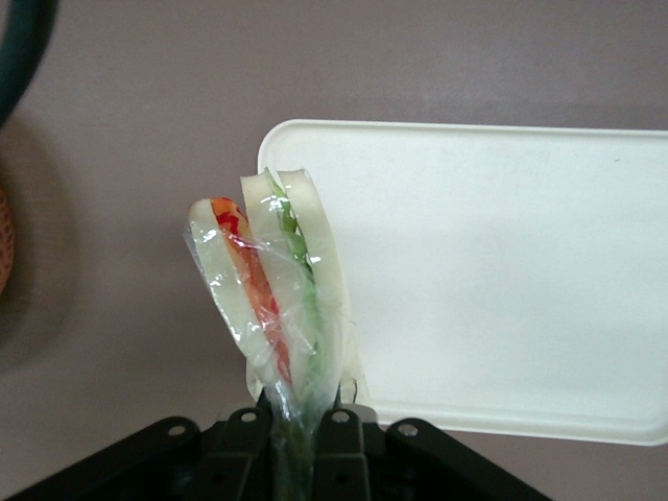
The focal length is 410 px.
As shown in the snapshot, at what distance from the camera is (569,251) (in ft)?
1.097

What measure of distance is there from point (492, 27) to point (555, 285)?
0.697 ft

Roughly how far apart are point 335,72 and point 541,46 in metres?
0.157

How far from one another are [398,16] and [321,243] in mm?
241

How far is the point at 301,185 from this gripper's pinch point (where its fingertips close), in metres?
0.083

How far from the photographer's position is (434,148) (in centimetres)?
32.5

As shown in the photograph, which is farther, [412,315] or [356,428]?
[412,315]

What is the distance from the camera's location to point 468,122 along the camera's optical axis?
0.320m

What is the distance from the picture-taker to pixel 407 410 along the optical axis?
0.378 metres

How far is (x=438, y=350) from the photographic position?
0.363 metres

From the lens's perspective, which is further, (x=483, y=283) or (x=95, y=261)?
(x=95, y=261)

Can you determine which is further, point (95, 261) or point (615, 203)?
point (95, 261)

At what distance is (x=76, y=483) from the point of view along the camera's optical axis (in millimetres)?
90

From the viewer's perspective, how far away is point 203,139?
1.120 ft

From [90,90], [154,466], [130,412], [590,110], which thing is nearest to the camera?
[154,466]

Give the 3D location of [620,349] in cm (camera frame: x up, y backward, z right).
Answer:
(-8.1, -34.9, 24.7)

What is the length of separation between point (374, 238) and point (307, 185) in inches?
7.01

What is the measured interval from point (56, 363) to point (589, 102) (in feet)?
1.751

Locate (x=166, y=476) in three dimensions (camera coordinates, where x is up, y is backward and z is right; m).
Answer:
(-0.056, -0.103, -0.044)

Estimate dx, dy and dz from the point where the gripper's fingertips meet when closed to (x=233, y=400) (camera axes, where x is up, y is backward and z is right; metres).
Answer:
(-0.089, -0.232, -0.089)

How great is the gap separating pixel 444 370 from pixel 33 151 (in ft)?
1.359

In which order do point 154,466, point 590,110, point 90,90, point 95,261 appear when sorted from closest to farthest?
1. point 154,466
2. point 590,110
3. point 90,90
4. point 95,261

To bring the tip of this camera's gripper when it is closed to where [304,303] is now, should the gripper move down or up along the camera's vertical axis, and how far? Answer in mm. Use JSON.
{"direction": "up", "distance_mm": 36}

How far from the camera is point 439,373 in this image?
36.7cm

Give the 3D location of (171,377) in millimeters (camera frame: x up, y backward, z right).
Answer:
(-119, -395, -162)

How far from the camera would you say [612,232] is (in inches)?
12.93

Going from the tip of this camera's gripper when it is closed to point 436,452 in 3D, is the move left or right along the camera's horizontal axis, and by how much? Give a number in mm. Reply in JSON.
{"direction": "right", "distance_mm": 37}
